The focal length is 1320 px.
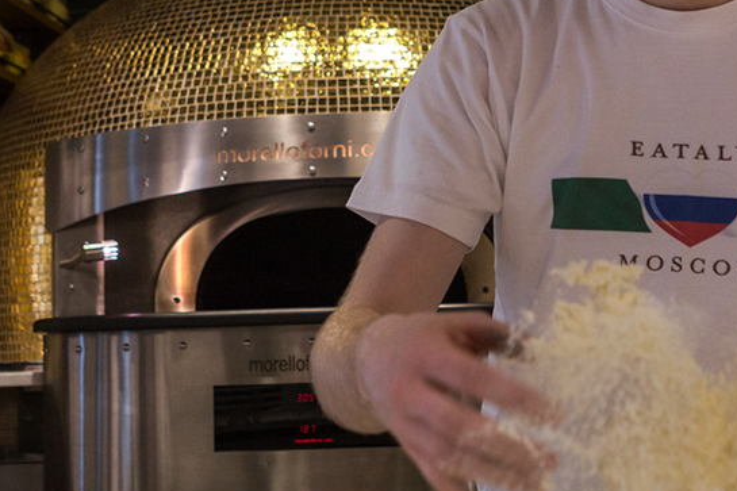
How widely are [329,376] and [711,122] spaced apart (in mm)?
390

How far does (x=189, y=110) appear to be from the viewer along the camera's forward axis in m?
2.32

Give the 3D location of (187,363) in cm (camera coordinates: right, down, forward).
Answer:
(-29, 19, 215)

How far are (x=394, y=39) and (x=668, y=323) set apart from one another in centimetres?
163

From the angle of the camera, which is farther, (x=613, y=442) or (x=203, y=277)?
(x=203, y=277)

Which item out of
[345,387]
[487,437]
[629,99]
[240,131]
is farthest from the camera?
[240,131]

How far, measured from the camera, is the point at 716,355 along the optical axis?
91 centimetres

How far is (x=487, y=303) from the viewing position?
7.11 ft

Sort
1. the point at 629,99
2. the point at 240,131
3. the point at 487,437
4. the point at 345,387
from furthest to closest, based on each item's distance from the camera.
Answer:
the point at 240,131 > the point at 629,99 > the point at 345,387 > the point at 487,437

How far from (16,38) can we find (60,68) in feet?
3.56

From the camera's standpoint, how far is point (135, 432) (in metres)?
2.16

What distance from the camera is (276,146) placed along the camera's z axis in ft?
7.35

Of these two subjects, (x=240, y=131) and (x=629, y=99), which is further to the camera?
(x=240, y=131)

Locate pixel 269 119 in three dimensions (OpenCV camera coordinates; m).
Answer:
(-0.17, -0.21, 2.25)

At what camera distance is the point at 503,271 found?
1.11 m

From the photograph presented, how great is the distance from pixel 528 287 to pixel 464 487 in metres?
0.40

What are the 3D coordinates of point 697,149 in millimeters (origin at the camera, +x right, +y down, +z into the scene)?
(263, -77, 1041)

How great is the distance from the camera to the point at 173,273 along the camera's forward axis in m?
2.32

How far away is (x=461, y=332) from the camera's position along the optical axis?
694 millimetres

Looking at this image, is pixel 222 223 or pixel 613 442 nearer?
pixel 613 442

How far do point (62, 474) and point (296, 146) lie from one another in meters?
0.66

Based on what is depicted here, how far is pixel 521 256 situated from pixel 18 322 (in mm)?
1653

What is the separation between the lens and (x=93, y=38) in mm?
2552
